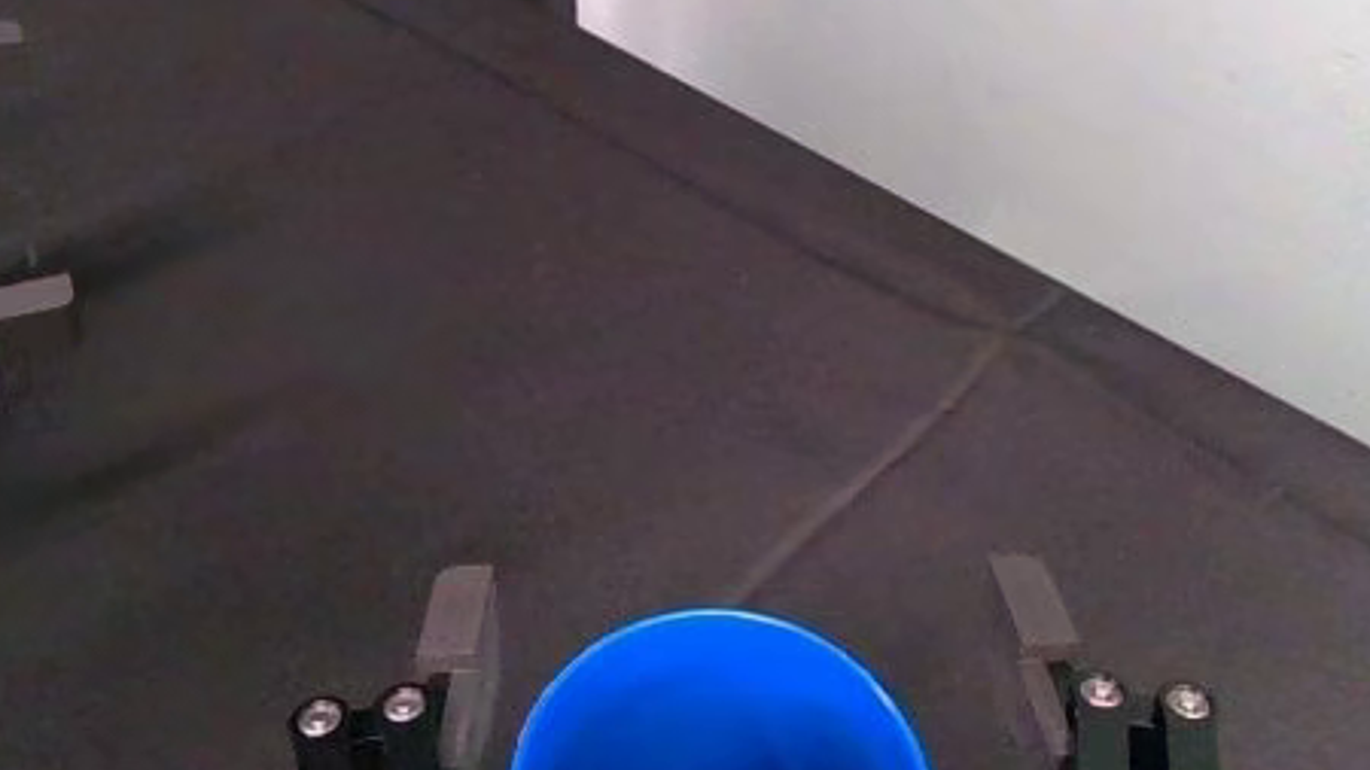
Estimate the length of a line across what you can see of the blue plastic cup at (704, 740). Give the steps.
True span ≈ 6.1 cm
Edge pixels: (515, 754), (907, 727)
Span in the image = √((907 - 515)² + (754 - 727)²) = 393 px
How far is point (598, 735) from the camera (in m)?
0.202
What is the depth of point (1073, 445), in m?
0.359
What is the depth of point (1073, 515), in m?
0.338
